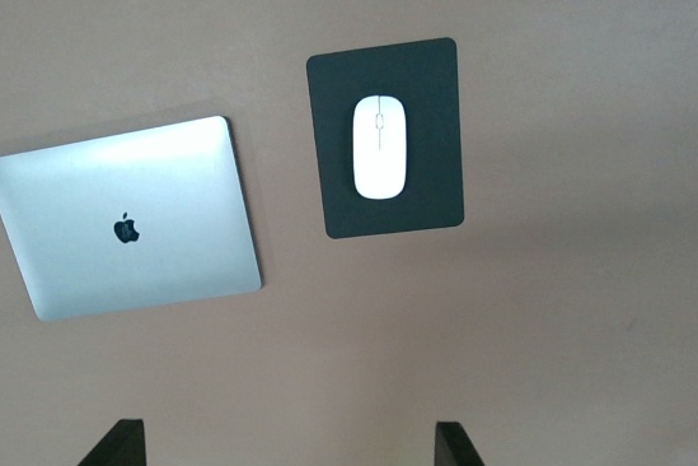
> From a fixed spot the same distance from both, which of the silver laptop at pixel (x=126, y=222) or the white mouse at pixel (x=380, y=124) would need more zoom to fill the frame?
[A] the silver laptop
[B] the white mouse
B
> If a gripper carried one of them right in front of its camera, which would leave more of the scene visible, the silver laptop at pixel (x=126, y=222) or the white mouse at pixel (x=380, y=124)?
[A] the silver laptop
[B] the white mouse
B
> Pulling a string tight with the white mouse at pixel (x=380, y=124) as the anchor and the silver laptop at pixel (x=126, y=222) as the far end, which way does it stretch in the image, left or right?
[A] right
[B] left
B
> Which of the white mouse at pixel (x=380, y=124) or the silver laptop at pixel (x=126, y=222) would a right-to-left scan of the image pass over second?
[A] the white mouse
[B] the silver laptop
B
